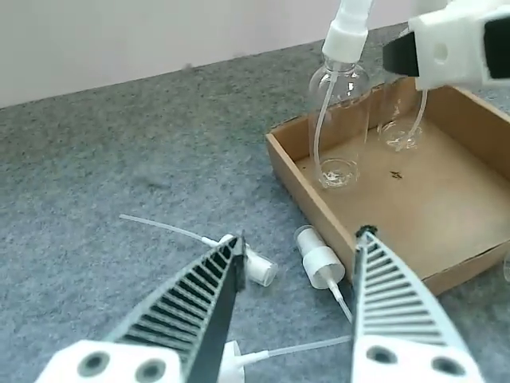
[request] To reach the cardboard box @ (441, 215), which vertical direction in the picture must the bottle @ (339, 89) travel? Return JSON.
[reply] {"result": "down"}
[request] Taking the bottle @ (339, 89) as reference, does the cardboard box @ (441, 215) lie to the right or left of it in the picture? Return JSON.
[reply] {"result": "right"}
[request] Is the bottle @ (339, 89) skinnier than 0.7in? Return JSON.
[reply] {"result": false}
